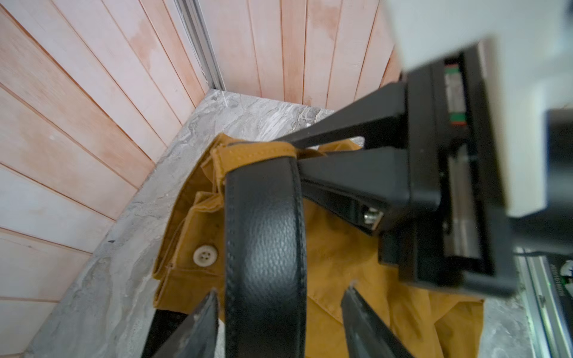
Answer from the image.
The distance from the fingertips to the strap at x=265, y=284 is 26 mm.
